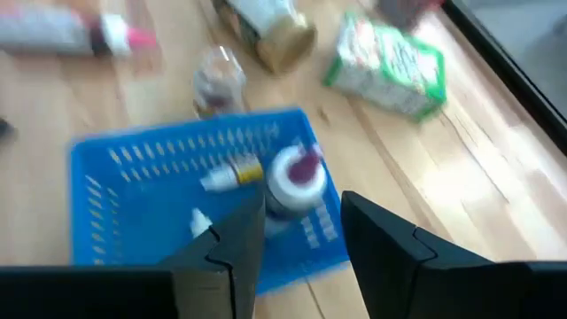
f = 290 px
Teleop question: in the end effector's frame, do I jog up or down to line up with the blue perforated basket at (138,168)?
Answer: down
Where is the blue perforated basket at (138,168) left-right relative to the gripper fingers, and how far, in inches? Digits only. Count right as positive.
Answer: -4.4
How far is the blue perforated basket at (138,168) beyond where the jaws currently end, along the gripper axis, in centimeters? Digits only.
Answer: 9.1
